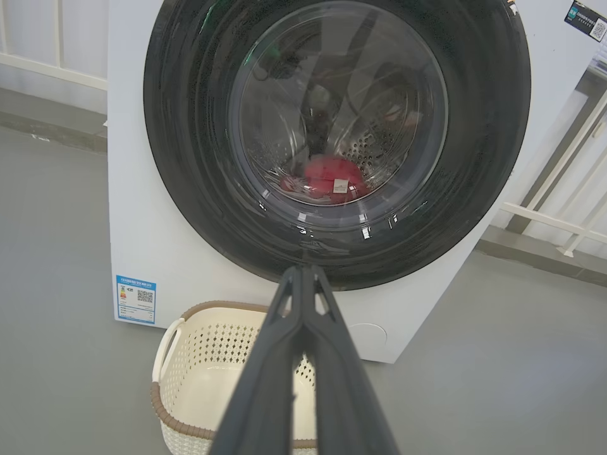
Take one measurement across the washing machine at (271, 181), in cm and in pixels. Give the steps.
True size ~ 52.6 cm
Opposite edges: (109, 181), (509, 181)
Size in pixels = 509 - 109 = 400 px
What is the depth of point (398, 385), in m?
0.618
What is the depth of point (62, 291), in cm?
57.0
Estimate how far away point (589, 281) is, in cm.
128.5
